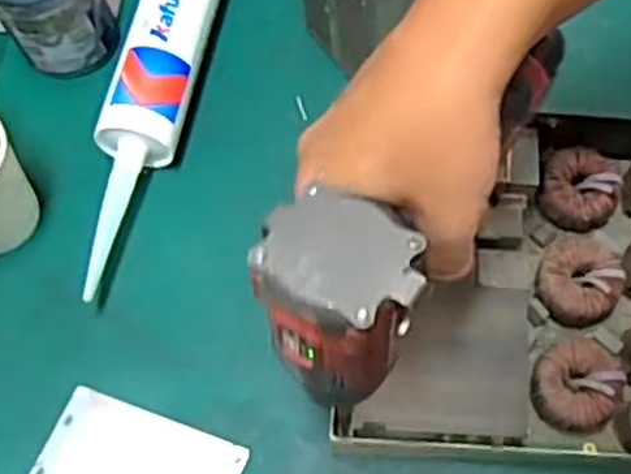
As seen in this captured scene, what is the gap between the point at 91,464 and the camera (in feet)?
1.62

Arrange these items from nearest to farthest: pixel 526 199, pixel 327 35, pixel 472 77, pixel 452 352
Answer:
pixel 472 77 < pixel 452 352 < pixel 526 199 < pixel 327 35

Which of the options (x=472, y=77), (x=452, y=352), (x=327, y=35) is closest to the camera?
(x=472, y=77)

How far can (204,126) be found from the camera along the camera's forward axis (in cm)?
58.5

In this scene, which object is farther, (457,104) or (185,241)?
(185,241)

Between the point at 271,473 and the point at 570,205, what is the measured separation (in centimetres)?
23.9

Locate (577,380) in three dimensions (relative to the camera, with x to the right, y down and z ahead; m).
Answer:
(0.148, 0.082, 0.468)

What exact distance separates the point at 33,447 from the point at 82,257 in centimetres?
11.8

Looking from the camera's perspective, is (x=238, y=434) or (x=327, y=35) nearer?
(x=238, y=434)

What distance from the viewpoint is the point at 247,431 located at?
0.49m

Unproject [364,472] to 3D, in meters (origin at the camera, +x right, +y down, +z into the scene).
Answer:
(0.029, 0.134, 0.483)

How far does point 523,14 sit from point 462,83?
1.31 inches

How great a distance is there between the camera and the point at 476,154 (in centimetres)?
32.4

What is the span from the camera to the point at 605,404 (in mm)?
457

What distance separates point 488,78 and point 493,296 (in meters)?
0.19

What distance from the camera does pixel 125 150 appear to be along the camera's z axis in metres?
0.54

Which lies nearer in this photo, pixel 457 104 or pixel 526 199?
pixel 457 104

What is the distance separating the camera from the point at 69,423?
1.655ft

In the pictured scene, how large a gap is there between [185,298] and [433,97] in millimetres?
260

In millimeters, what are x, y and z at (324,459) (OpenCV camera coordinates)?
(6, 127, 488)

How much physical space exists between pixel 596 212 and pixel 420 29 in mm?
236

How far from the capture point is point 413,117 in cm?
32.1

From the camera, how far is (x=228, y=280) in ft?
1.75
